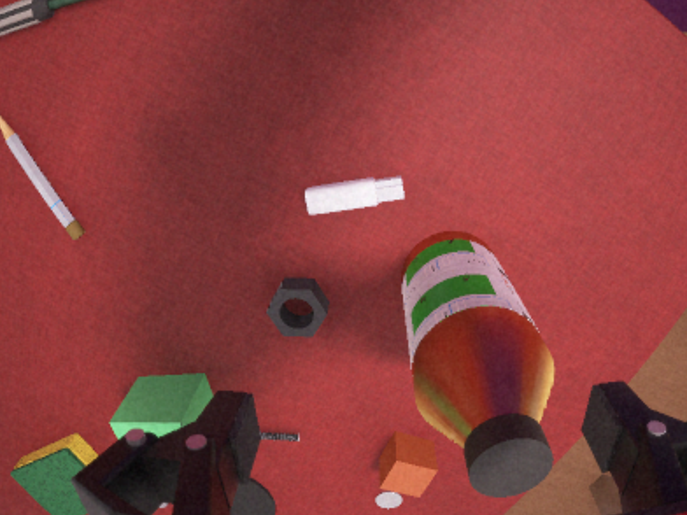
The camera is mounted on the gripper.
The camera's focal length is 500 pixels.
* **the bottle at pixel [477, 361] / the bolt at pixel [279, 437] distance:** 216 millimeters
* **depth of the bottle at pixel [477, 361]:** 177 millimeters
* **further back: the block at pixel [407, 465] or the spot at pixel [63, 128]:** the block at pixel [407, 465]
